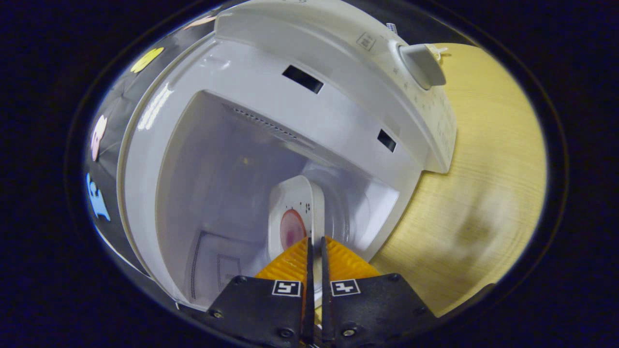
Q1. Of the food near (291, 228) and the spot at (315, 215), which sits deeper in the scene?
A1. food near (291, 228)

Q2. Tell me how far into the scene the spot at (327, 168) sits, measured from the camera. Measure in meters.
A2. 0.254

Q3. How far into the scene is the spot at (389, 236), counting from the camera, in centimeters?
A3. 15.2

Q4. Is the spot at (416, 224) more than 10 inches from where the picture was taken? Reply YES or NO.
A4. NO.

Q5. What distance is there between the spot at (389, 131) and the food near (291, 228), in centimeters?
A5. 15.8

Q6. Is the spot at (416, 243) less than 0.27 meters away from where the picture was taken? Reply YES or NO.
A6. YES.

